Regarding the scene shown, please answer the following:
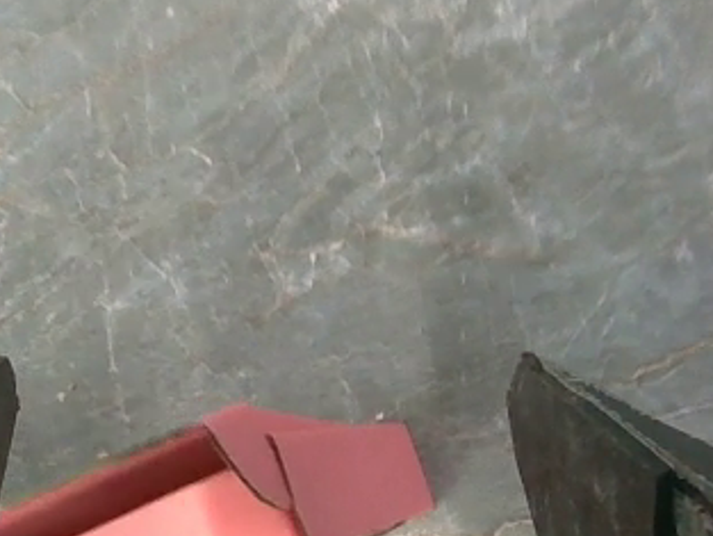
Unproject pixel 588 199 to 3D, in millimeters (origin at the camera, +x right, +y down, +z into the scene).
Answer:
(60, -18, 239)

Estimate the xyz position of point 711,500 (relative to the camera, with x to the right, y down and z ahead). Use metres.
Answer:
(0.035, 0.023, 0.091)

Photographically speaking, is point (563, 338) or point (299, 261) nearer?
point (563, 338)

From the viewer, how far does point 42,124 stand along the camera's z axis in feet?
1.022

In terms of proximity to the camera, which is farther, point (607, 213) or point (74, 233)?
point (74, 233)

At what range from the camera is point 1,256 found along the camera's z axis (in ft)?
1.014

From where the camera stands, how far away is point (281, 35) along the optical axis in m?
0.281

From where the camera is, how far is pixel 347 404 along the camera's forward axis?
0.253 m

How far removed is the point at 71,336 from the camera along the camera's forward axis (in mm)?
292

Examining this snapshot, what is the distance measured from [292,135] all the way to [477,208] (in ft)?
0.207

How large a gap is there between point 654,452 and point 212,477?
9.4cm

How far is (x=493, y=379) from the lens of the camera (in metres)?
0.240

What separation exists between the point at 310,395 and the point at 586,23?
12.8cm

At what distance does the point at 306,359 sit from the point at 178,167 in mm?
78

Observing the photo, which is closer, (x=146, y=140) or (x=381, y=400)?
(x=381, y=400)

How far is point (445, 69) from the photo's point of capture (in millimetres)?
259

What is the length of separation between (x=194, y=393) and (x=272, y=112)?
0.090 meters

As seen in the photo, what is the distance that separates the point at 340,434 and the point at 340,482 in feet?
0.037

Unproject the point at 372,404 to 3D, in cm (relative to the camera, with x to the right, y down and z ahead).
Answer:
(0.4, 3.8, 25.1)

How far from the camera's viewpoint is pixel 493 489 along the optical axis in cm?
23.6

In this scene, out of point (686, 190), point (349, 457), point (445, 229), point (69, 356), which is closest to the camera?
point (349, 457)

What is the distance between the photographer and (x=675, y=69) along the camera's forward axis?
0.776 feet

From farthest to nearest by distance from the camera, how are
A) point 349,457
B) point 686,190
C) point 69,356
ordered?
point 69,356
point 686,190
point 349,457
